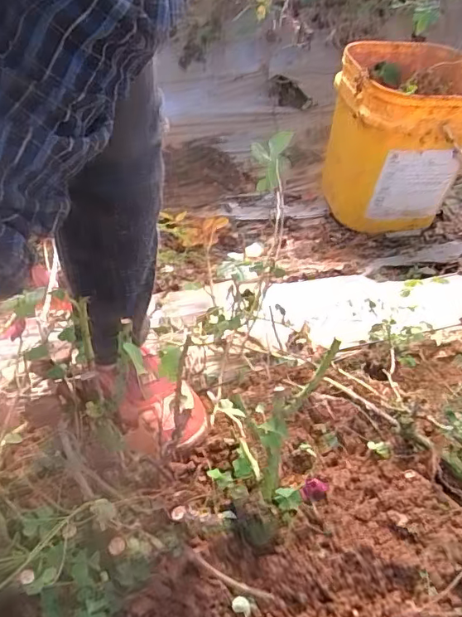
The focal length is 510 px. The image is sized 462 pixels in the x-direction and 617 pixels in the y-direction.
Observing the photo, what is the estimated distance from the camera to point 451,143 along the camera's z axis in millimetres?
984

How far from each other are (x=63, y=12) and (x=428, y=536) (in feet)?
1.497

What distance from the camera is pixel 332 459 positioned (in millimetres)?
524

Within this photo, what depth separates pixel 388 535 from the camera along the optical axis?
44.4 centimetres

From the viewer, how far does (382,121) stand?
96.4 centimetres

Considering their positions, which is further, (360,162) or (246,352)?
(360,162)

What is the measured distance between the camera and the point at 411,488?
47.7cm

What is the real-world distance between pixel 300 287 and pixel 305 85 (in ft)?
2.198

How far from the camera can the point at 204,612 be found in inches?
15.57

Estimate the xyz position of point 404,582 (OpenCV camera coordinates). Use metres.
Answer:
(0.135, 0.212, 0.423)

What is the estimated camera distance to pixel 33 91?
235 mm

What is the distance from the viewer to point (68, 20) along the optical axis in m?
0.226

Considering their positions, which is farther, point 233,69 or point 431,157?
point 233,69

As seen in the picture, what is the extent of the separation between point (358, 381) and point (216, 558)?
25.1 cm

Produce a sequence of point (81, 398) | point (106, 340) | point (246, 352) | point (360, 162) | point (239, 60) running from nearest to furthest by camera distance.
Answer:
point (81, 398), point (106, 340), point (246, 352), point (360, 162), point (239, 60)

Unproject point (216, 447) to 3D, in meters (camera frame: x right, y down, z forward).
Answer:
(-0.015, 0.139, 0.529)

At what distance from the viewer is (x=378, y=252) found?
3.668ft

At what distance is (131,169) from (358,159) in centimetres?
85.3

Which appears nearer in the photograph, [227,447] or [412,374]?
[227,447]

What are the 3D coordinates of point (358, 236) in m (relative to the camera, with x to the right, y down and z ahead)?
(0.287, -0.164, 1.169)

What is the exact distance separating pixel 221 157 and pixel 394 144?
47.8cm

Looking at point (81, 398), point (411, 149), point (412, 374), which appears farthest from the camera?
point (411, 149)

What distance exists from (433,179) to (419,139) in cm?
12.5
